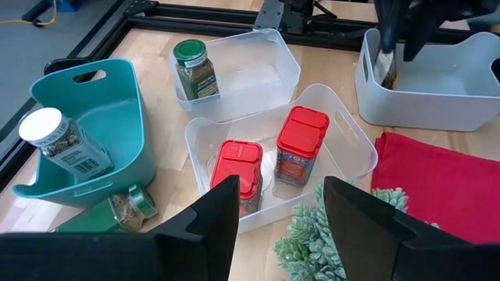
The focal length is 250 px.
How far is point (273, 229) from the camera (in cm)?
31.3
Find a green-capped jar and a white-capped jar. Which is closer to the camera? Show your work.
Green-capped jar: at (195, 66), depth ~ 34.0 cm
White-capped jar: at (52, 132), depth ~ 27.2 cm
Depths: 27.2 < 34.0
Closer to the camera: white-capped jar
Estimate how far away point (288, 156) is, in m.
0.29
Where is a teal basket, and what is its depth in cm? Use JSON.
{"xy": [101, 101], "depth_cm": 42.2}
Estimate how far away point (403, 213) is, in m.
0.07
